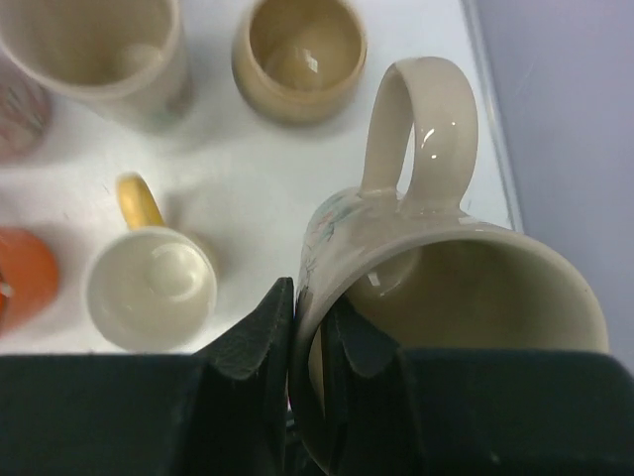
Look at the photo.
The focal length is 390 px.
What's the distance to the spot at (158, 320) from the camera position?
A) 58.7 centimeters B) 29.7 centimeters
B
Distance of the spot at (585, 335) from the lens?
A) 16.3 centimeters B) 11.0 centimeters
B
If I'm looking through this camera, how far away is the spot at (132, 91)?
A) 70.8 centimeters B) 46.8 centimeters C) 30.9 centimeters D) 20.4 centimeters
D
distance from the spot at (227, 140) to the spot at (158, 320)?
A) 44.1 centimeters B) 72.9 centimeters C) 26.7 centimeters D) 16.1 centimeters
D
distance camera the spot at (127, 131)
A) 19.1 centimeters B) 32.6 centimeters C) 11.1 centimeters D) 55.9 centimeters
B
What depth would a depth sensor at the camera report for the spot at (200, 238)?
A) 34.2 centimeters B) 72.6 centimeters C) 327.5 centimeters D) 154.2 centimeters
A
